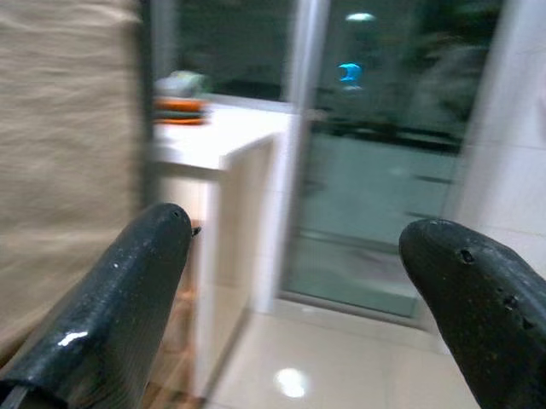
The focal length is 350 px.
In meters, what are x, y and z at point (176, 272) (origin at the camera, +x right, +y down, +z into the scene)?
(-0.024, 0.018, 0.086)

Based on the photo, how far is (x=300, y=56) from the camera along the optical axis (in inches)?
46.66

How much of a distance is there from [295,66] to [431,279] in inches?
47.84

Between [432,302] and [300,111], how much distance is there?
1211 millimetres

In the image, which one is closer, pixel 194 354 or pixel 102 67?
pixel 102 67

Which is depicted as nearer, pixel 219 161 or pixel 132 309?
pixel 132 309

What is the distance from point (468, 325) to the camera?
0.07 metres

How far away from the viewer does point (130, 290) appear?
2.50 inches

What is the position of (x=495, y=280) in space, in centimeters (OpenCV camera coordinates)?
(4.3, 1.6, 6.7)

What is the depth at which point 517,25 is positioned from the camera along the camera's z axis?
994 millimetres

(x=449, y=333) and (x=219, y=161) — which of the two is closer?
(x=449, y=333)

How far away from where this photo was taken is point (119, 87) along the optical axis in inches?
17.71

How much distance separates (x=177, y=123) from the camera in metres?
0.99

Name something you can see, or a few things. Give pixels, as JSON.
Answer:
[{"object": "white counter", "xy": [226, 149]}]

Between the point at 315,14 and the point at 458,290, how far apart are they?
4.078 feet

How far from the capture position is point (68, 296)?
0.07m

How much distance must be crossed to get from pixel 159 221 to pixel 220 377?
44.42 inches

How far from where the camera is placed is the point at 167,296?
0.263ft
